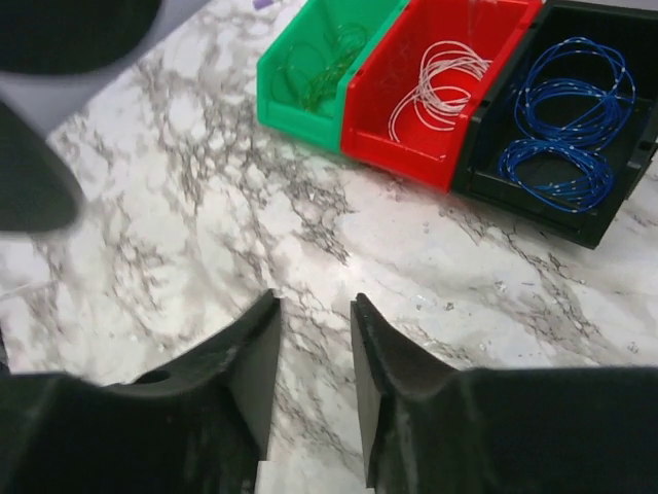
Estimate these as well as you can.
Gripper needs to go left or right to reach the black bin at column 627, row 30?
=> Right
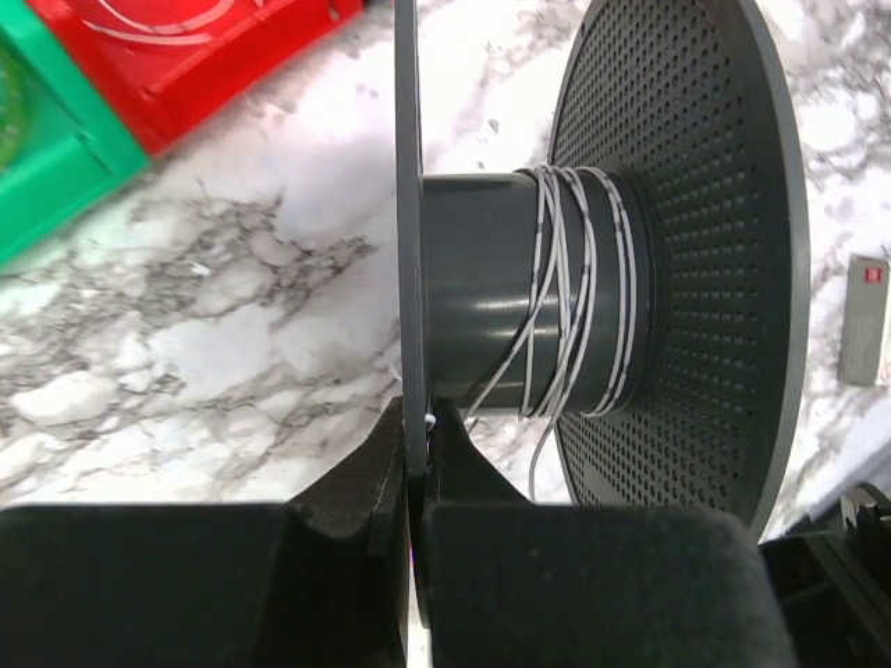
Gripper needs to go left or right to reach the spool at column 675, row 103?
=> Right
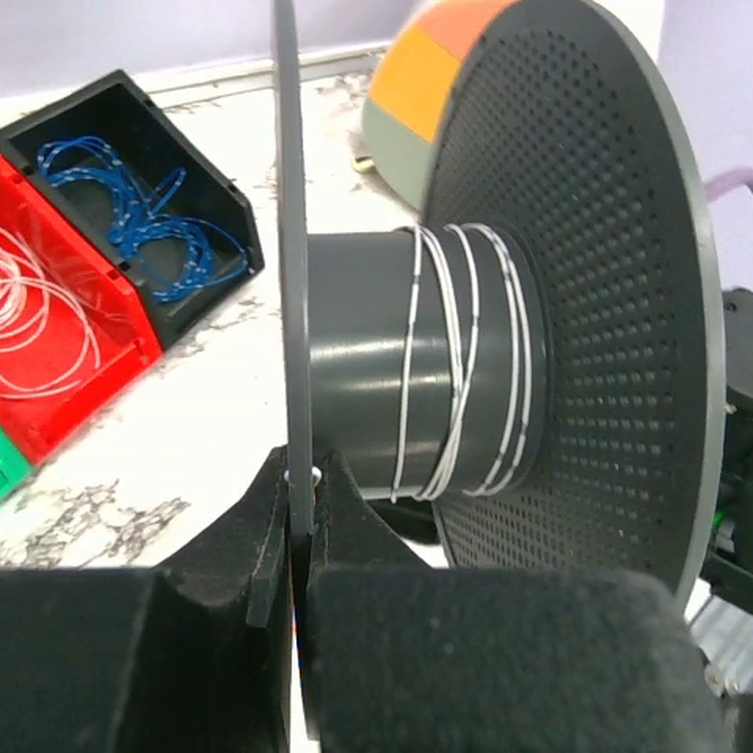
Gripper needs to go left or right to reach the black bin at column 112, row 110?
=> Left
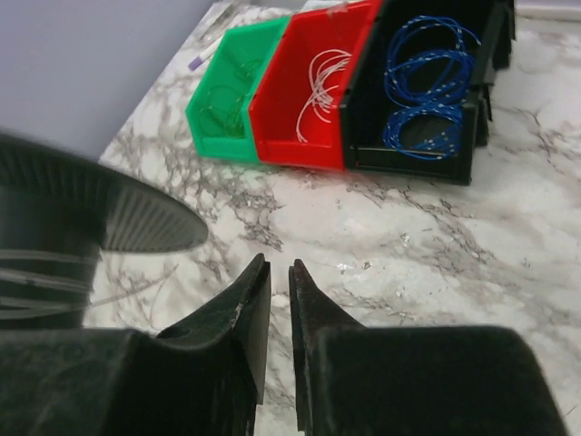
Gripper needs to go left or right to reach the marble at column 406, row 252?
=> Right
